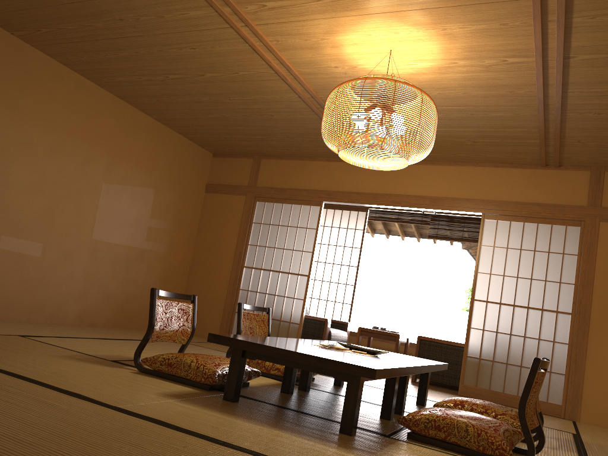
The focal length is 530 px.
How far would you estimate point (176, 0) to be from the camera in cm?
362

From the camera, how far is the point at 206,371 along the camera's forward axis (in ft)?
10.4

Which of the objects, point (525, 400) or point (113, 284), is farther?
point (113, 284)

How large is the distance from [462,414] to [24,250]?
13.6 feet

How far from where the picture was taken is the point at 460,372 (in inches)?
228

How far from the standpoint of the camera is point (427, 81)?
4.13 m

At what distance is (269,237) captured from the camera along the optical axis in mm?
10064

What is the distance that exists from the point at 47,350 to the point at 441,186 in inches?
168

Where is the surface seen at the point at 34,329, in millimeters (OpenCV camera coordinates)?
(-2355, 797, 4594)

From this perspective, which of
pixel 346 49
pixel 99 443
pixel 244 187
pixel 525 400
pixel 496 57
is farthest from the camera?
pixel 244 187

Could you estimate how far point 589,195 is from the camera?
208 inches

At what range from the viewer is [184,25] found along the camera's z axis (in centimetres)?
394

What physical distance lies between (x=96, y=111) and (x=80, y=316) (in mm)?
2176

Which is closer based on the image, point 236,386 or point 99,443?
point 99,443

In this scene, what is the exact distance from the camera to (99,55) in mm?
4752

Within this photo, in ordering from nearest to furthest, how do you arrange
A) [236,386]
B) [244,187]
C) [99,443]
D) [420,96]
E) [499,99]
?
[99,443] → [236,386] → [420,96] → [499,99] → [244,187]

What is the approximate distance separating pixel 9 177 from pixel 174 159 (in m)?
2.23

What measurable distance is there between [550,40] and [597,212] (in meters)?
2.54

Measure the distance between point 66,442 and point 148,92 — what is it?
4.36m

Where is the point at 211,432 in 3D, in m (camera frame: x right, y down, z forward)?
(-0.39, 0.82, 2.22)

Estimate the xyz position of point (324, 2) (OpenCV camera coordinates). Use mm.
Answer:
(130, -1496, 3340)

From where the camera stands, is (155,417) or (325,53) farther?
(325,53)

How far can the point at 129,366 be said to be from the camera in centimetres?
354
